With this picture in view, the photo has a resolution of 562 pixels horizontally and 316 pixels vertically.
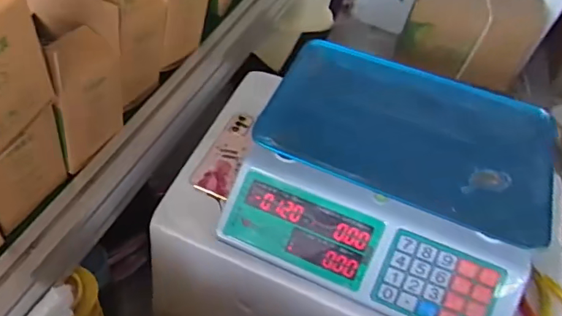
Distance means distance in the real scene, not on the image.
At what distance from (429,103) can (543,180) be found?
154 mm

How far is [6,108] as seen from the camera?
1.294 feet

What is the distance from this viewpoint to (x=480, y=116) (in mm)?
654

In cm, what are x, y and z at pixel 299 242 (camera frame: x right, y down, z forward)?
(1.9, 10.1, 59.5)

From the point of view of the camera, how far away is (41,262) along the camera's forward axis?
0.489 m

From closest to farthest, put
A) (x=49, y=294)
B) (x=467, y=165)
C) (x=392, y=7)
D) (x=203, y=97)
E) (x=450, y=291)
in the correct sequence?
(x=49, y=294)
(x=450, y=291)
(x=467, y=165)
(x=203, y=97)
(x=392, y=7)

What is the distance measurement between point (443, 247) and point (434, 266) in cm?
2.7

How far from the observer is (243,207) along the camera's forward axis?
23.53 inches

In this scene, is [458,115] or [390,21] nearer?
[458,115]

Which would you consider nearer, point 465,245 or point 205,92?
point 465,245

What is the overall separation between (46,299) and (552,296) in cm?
58.1

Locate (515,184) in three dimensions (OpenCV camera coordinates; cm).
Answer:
(26.3, 3.1, 62.1)

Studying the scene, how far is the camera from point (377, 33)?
1.458 m

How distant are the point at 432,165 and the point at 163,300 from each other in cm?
45.2

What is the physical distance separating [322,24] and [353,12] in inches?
18.14

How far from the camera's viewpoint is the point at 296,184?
0.614 metres

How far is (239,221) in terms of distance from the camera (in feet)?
1.959

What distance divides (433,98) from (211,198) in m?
0.313

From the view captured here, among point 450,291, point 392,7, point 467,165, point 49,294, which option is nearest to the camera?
point 49,294

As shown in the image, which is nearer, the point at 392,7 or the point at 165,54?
the point at 165,54

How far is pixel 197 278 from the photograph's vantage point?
0.678 metres

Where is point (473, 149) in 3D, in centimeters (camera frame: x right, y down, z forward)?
(22.9, -1.0, 65.3)

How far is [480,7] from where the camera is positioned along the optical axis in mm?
1197
